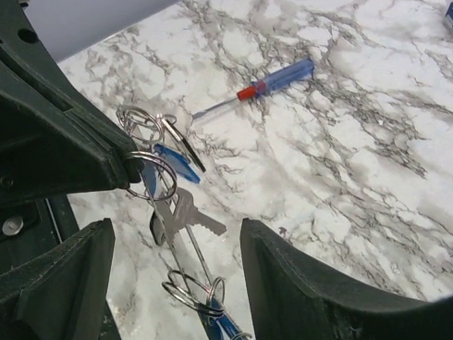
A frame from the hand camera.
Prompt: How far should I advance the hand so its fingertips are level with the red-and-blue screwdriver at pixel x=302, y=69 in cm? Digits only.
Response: 37.6

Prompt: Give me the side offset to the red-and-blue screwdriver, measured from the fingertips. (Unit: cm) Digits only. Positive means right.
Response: 17.1

